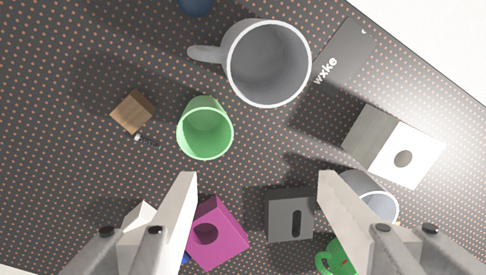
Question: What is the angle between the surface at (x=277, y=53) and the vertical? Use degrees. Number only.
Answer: 90

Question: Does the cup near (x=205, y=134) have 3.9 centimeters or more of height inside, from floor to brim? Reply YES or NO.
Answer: YES

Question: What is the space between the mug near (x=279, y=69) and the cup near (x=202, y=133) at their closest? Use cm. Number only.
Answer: 2.5

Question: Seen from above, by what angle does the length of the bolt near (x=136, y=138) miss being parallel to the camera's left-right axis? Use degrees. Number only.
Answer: 31

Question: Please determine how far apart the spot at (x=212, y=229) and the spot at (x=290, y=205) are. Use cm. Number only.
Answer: 12.3

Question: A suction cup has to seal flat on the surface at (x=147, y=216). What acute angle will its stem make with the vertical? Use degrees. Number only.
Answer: 90

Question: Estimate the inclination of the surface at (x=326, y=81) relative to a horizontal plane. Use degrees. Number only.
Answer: 0

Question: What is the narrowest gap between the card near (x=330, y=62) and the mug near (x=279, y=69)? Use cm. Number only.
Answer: 3.2

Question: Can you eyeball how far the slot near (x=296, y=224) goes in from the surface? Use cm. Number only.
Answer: 1.9

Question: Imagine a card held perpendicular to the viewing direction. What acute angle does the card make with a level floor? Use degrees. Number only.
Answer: 23

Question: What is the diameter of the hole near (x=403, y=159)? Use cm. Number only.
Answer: 2.5

